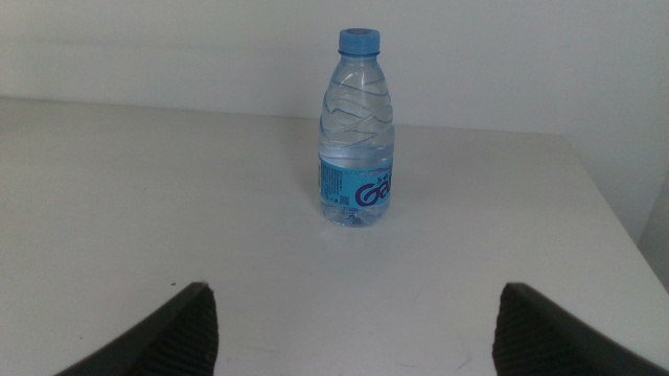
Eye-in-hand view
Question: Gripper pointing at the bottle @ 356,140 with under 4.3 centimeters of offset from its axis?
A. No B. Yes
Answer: B. Yes

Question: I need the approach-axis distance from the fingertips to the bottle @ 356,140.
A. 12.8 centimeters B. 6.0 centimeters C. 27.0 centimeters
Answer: C. 27.0 centimeters

